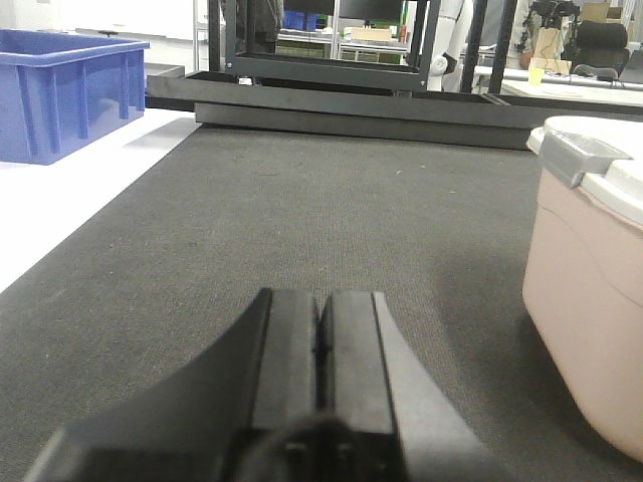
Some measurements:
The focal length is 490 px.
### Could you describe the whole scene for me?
A gripper's dark fingers reach in from the bottom over a mostly empty dark grey mat on a white surface. A blue bin sits at the upper left, and a rounded beige container with a white top stands at the right edge. Behind them are a black metal frame and a cluttered workspace with an office chair.

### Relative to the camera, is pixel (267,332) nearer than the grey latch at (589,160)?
yes

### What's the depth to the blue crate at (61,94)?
29.6 in

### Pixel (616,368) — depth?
10.5 in

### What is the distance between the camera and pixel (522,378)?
13.3 in

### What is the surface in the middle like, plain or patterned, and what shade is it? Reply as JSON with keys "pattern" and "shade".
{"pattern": "plain", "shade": "dark grey"}

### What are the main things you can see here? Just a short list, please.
Dark mat, blue bin, beige and white container, black metal frame, office chair, gripper fingers

